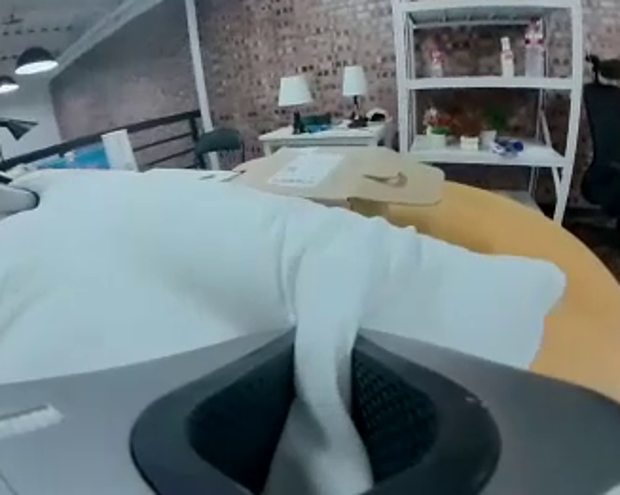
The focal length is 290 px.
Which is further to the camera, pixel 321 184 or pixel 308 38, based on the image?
pixel 308 38

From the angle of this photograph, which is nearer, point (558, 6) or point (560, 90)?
point (558, 6)

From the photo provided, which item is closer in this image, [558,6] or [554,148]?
[558,6]

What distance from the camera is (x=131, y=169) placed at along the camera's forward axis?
4.254 ft

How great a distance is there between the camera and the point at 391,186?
411mm

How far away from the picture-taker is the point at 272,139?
5.817 feet

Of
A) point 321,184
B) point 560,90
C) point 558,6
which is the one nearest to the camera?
point 321,184

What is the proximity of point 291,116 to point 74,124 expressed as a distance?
17.731 feet

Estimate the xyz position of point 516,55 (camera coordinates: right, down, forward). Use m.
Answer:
(1.437, -1.254, 1.406)

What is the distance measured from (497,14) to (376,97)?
1073 mm

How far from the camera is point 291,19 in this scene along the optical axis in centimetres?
196.8

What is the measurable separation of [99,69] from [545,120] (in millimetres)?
5844

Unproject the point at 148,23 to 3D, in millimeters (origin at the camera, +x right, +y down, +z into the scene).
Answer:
(-2108, -2723, 2655)

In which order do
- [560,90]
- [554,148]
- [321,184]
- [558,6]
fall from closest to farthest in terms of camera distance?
[321,184], [558,6], [560,90], [554,148]

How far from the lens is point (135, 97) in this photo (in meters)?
3.38

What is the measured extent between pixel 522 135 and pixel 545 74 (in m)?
0.46

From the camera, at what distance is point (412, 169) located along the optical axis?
45.1cm

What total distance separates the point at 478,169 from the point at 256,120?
209.9cm

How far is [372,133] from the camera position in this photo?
4.952ft

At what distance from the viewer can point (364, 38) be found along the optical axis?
1816 mm

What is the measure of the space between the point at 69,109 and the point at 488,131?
7249mm

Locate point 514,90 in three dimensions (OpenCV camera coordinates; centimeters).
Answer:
(143.3, -103.4, 151.5)

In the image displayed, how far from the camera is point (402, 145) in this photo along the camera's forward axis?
152.1cm
